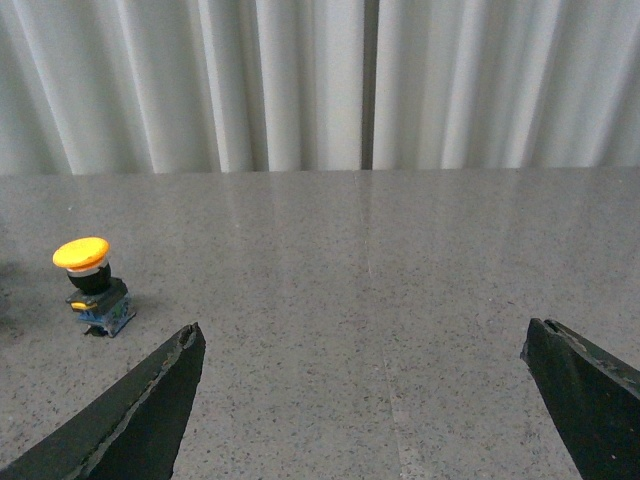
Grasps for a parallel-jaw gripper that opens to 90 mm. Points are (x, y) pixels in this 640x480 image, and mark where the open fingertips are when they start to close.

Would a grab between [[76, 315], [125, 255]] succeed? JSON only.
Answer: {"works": true}

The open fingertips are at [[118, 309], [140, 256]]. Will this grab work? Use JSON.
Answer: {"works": false, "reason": "slips"}

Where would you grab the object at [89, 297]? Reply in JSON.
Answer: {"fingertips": [[50, 291], [130, 281]]}

